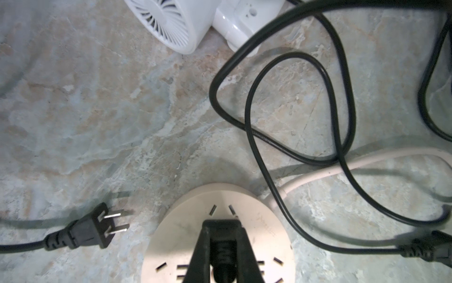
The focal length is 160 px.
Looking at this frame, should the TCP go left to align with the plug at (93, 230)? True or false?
true
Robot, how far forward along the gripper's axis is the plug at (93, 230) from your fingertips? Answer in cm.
1.0 centimeters
